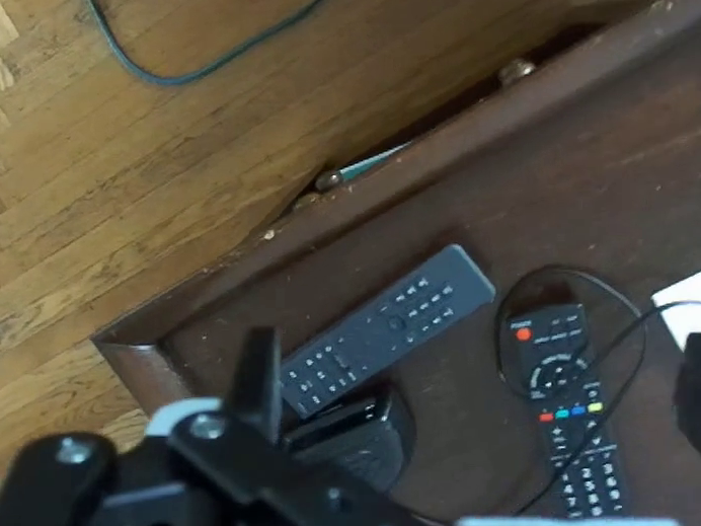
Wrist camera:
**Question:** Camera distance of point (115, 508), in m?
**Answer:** 0.105 m

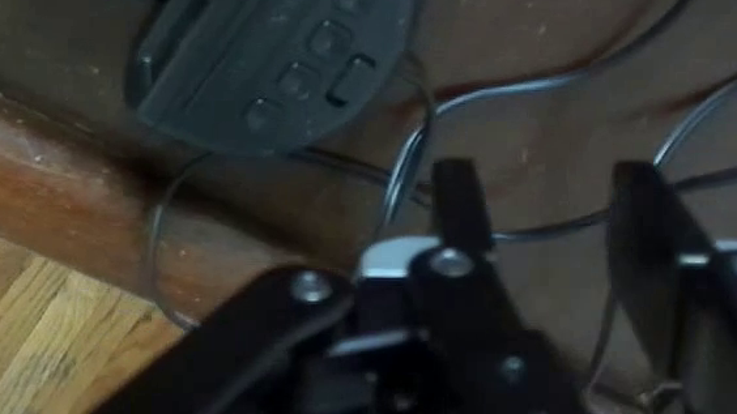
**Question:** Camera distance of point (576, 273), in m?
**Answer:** 0.380 m

